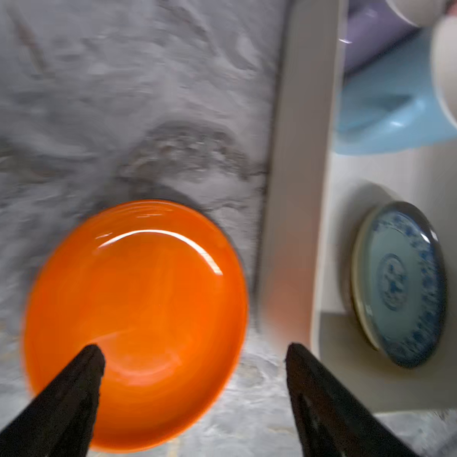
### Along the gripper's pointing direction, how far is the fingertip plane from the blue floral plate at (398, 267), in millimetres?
Approximately 161mm.

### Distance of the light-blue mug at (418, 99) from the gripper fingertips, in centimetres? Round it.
My estimate: 22cm.

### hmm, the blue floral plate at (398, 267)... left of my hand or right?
Right, judging by the image.

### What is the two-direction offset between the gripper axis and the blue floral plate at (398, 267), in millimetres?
Shift 223mm to the right and 86mm down.

